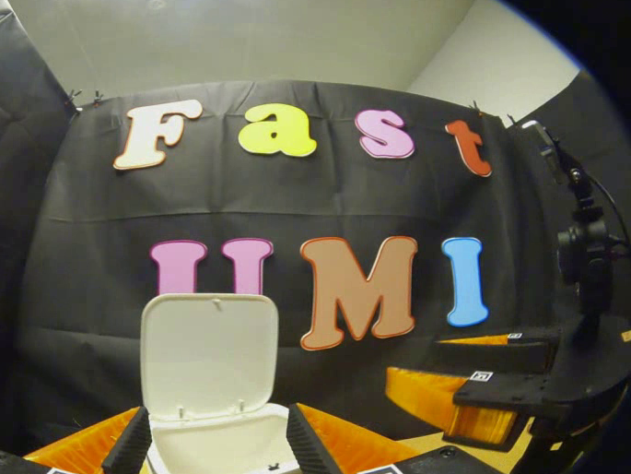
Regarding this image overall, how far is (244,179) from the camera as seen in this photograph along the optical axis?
750mm

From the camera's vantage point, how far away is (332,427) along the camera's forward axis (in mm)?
108

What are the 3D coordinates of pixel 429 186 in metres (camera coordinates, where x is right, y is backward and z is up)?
(0.348, -0.812, 0.170)

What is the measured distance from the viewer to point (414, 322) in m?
0.721

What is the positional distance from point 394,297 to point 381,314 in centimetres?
5.9

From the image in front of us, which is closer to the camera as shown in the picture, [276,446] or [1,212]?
[276,446]

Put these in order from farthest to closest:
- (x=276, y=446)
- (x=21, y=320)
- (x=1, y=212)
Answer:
1. (x=21, y=320)
2. (x=1, y=212)
3. (x=276, y=446)

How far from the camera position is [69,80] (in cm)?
127.1

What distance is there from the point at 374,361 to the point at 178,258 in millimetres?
584

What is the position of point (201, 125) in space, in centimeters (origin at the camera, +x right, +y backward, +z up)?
(-31.8, -78.7, 39.7)

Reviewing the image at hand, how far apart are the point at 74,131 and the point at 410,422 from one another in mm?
1510

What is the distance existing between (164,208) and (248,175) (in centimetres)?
24.7

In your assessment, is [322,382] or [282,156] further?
[282,156]

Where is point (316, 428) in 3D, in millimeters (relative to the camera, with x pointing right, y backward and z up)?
(8, -108, -97)

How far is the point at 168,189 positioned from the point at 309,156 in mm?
405

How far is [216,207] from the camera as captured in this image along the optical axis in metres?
0.714

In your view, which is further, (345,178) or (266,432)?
(345,178)

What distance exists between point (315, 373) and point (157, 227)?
58.7 centimetres

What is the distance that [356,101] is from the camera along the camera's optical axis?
90.6 cm

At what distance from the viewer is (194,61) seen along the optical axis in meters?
1.577

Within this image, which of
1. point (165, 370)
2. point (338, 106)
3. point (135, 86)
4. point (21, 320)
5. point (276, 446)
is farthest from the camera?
point (135, 86)

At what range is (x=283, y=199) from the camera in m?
0.749

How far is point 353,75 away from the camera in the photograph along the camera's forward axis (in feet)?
6.132
